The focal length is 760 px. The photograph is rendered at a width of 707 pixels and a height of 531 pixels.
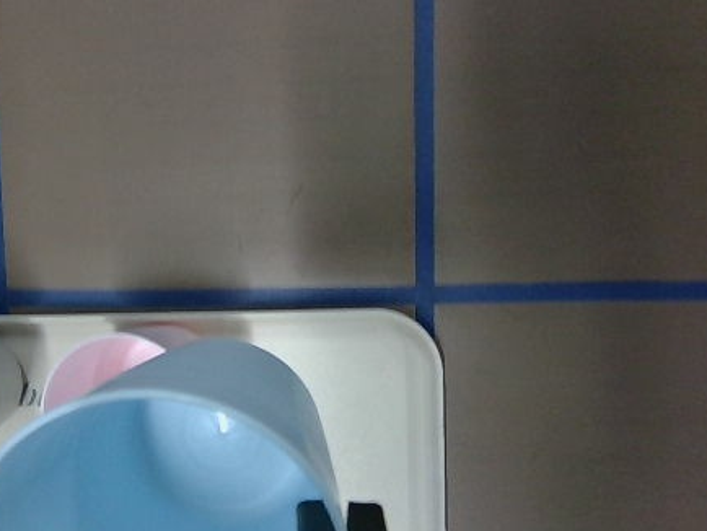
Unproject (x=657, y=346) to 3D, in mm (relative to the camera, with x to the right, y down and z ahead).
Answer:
(158, 42, 407)

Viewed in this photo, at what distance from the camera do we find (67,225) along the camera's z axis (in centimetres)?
41.1

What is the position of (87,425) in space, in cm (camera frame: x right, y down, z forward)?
(-6.7, 4.1, 18.5)

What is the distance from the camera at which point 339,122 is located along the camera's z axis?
40.1 cm

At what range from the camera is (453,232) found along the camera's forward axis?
405 millimetres

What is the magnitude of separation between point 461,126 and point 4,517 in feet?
1.001

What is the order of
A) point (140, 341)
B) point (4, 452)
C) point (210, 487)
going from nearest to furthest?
point (4, 452)
point (210, 487)
point (140, 341)

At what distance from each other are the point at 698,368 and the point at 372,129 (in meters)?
0.210

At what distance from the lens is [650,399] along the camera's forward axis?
1.345ft

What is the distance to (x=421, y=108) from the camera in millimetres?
400

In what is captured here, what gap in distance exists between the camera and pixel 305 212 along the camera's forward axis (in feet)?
1.333

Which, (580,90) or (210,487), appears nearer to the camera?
(210,487)

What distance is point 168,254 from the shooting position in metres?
0.411

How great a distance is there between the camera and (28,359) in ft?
1.364

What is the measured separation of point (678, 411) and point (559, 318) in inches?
3.10

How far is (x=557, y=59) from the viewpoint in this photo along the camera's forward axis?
0.395 metres

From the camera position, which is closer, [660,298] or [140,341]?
[140,341]

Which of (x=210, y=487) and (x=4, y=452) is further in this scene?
(x=210, y=487)

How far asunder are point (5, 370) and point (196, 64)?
195 mm

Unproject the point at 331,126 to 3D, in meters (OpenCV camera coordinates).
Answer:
(-0.012, -0.074, 0.402)

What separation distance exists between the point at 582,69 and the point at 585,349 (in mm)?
145

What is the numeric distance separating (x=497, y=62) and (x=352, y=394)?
19.0 cm

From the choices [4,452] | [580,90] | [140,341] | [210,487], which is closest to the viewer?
[4,452]
